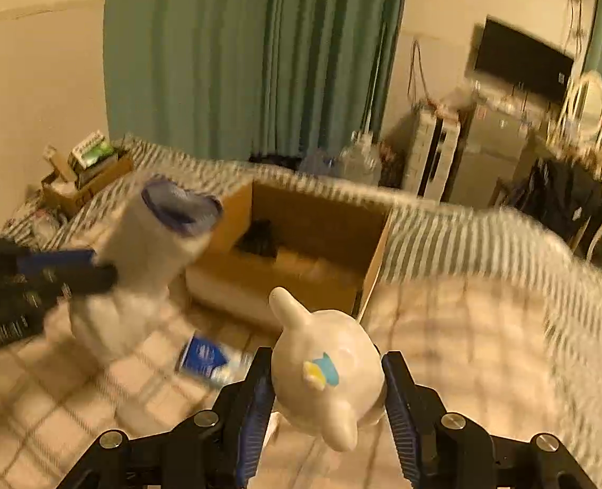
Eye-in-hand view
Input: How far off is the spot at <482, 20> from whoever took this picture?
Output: The camera is 158.0 centimetres from the spot at <482, 20>.
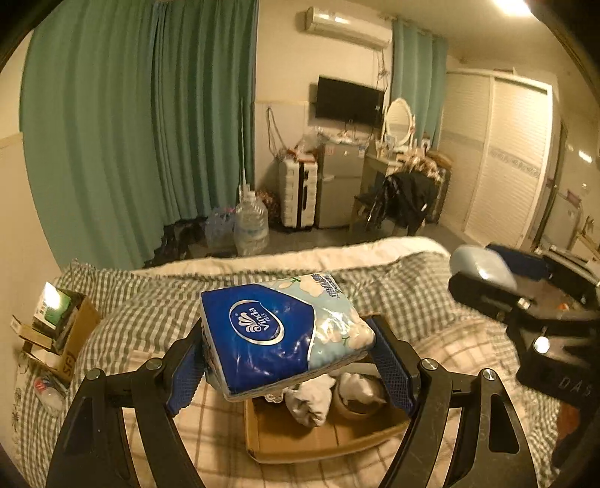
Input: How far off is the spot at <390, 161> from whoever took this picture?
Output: The camera is 187.9 centimetres from the spot at <390, 161>.
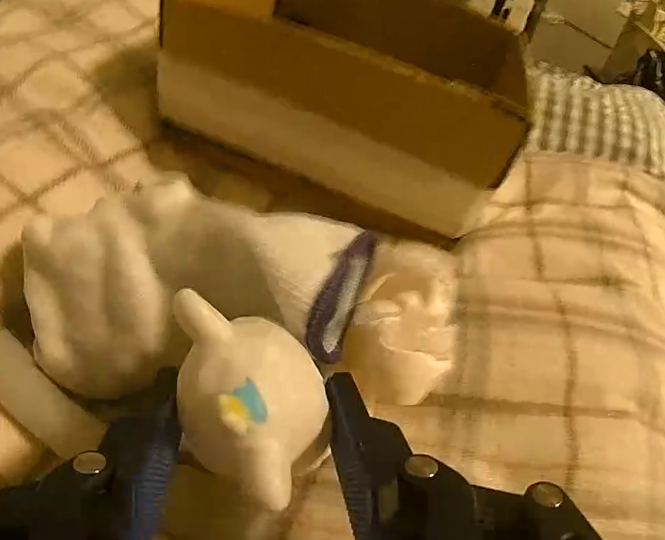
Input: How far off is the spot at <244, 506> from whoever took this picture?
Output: The camera is 11.6 centimetres from the spot at <244, 506>.
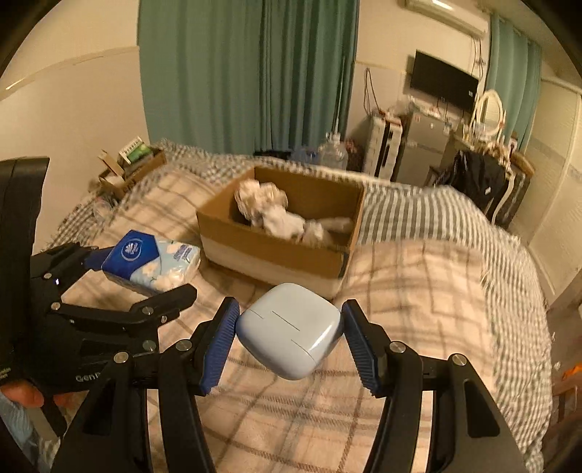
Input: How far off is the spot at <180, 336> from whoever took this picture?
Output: The camera is 23.1 centimetres from the spot at <180, 336>.
